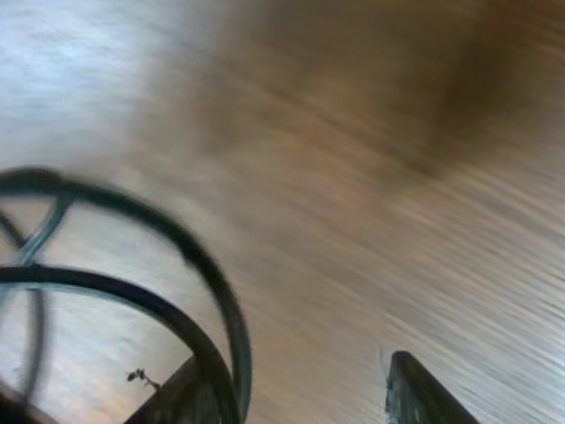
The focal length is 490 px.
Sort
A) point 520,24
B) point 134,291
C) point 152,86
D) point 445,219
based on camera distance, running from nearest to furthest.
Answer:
point 520,24 → point 445,219 → point 152,86 → point 134,291

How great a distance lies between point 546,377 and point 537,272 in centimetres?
3.0

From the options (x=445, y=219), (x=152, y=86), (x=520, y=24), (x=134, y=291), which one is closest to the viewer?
(x=520, y=24)

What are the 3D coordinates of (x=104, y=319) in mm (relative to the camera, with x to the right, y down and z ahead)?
(-69, 42, 196)

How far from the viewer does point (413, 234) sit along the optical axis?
115mm

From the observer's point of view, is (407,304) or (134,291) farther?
(134,291)

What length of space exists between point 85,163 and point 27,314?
0.330ft

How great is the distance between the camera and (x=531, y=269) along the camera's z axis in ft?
0.345

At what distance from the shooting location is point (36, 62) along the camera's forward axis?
14.7 centimetres

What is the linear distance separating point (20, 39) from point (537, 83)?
141 millimetres

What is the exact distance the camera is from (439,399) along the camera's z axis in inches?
2.82

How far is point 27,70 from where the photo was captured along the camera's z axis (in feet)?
0.495

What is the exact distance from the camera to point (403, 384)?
0.080 metres

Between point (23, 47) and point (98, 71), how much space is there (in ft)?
0.096

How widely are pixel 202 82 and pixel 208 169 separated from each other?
0.080ft

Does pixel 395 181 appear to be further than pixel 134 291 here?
No

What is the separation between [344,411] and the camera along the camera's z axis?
0.156 meters

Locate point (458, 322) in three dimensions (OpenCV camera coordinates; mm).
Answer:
(44, 27, 120)

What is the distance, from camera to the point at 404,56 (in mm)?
97

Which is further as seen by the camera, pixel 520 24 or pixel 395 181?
pixel 395 181

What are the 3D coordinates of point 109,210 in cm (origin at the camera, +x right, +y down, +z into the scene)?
(-5.7, -0.1, 16.4)

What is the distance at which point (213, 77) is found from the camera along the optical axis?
121 mm

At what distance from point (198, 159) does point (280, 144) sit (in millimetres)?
27
